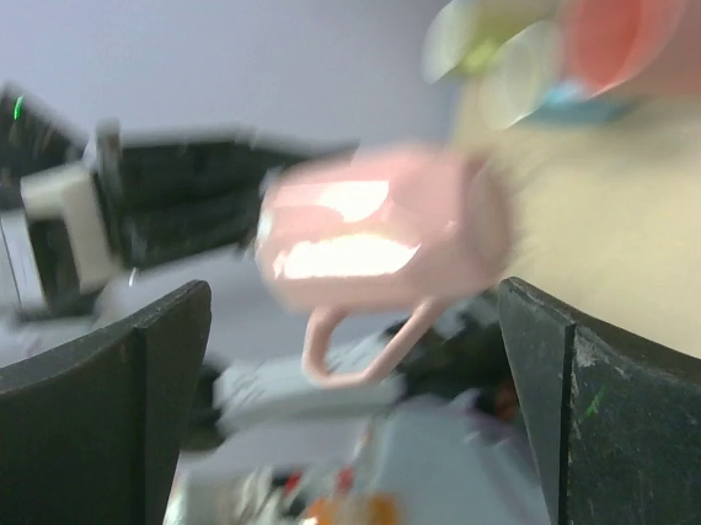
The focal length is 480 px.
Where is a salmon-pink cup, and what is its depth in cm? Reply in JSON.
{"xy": [400, 229], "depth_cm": 20.9}
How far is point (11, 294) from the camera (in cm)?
20.6
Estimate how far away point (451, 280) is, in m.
0.21
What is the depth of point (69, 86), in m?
0.64
